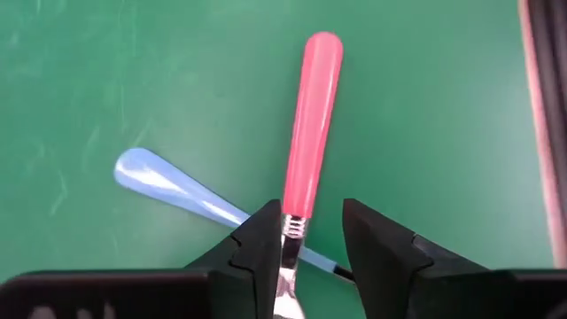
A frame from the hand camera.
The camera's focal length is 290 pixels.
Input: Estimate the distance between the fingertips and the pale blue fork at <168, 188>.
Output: 0.071 m
